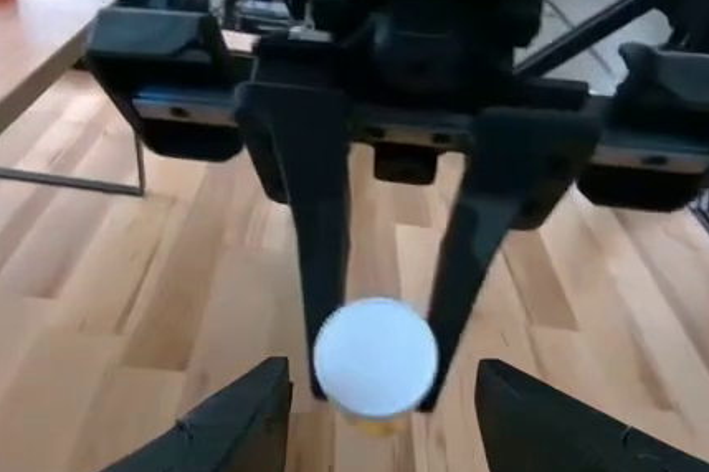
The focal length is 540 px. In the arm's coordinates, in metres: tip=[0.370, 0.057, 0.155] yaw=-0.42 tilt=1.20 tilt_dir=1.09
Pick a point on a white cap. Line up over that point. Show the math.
White cap: pixel (374, 354)
Going straight down, the gripper lands at: (393, 384)
Gap right in the image ~ -0.006 m
Gap up in the image ~ 0.001 m
Image right, in the arm's axes = (cos(yaw), sin(yaw)) = (cos(-0.42), sin(-0.42)) = (0.913, -0.408)
Image up, in the arm's axes = (-sin(yaw), cos(yaw)) = (0.408, 0.913)
Move = gap right * image right + gap up * image up = -0.006 * (0.913, -0.408) + 0.001 * (0.408, 0.913) = (-0.005, 0.003) m
New position = tip + move = (0.370, 0.057) + (-0.005, 0.003) = (0.365, 0.060) m
Length of the move = sqrt((-0.005)**2 + 0.003**2) = 0.006 m
Lined up before the move (within 0.02 m)? 0.006 < 0.02, so yes
